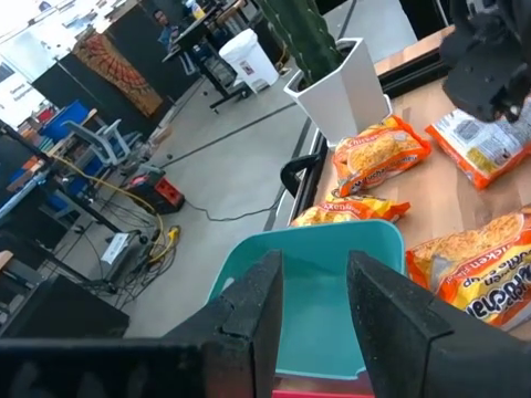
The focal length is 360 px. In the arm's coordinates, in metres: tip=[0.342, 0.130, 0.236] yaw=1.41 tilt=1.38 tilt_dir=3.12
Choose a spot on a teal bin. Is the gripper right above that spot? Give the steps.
Teal bin: at (312, 293)
Spot straight below the gripper: below the image
Gap right in the image ≈ -0.124 m
Gap up in the image ≈ 0.212 m
Image right, in the arm's axes = (cos(yaw), sin(yaw)) = (cos(1.41), sin(1.41)) = (0.160, 0.987)
Image up, in the arm's axes = (-sin(yaw), cos(yaw)) = (-0.987, 0.160)
Move = gap right × image right + gap up × image up = -0.124 × (0.160, 0.987) + 0.212 × (-0.987, 0.160) = (-0.229, -0.088) m
Target = tip + move = (0.342, 0.130) + (-0.229, -0.088) = (0.113, 0.042) m
Length of the move = √((-0.229)² + (-0.088)²) = 0.245 m
Lined up (within 0.02 m)? 0.245 ≥ 0.02, so no
